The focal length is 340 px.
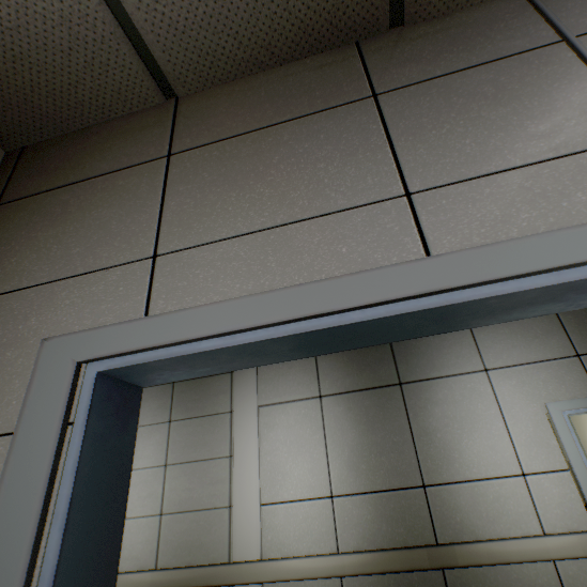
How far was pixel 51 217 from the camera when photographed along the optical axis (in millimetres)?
1394

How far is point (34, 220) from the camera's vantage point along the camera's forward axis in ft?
4.64

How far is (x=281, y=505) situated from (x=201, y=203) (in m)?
3.46

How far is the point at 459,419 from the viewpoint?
11.3 feet

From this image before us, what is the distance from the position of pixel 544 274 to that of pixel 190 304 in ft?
3.00

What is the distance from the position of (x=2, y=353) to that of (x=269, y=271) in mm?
887

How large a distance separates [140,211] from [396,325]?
98 centimetres

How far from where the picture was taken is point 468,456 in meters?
3.28

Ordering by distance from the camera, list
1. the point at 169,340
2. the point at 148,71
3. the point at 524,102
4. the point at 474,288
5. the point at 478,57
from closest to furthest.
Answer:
the point at 474,288 → the point at 169,340 → the point at 524,102 → the point at 478,57 → the point at 148,71

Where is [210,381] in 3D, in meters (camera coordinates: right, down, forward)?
(-1.05, 1.12, 4.45)

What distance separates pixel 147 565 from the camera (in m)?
3.68

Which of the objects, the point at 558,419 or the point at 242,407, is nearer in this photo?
the point at 558,419

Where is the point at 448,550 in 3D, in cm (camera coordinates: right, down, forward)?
(139, 228, 298)

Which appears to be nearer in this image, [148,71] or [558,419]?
[148,71]

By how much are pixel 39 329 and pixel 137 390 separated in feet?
1.18

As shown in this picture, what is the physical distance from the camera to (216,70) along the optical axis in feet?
4.81

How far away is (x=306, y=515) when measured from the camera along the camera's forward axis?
136 inches

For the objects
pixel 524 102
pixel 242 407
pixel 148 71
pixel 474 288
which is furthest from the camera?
pixel 242 407

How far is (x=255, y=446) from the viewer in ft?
12.8

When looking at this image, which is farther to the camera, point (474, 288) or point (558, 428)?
point (558, 428)

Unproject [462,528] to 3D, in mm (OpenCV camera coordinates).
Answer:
(1552, 2148, 3054)

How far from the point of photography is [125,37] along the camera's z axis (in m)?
1.35

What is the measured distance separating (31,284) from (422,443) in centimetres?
352
